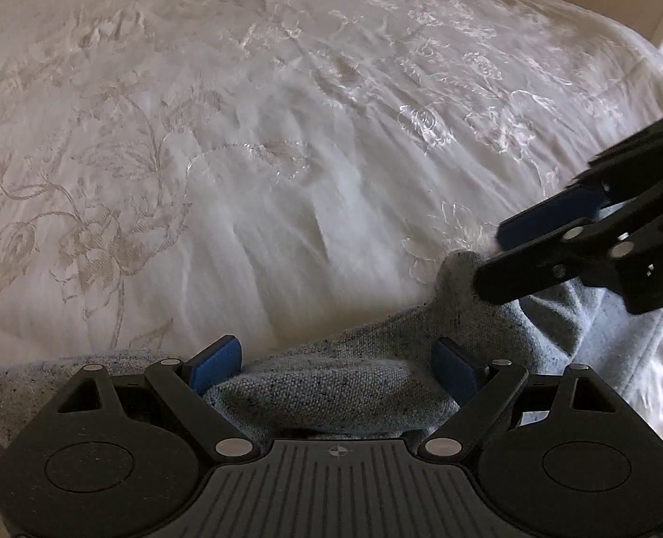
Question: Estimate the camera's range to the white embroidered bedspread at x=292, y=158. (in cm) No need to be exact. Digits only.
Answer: 21

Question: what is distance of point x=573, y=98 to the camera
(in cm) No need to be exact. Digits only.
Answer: 35

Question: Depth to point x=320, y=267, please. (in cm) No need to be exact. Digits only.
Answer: 18

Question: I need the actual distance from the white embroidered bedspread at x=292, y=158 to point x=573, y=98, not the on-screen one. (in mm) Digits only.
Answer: 397

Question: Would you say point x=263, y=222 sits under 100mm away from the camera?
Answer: no

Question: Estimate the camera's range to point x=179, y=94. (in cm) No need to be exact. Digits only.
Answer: 23

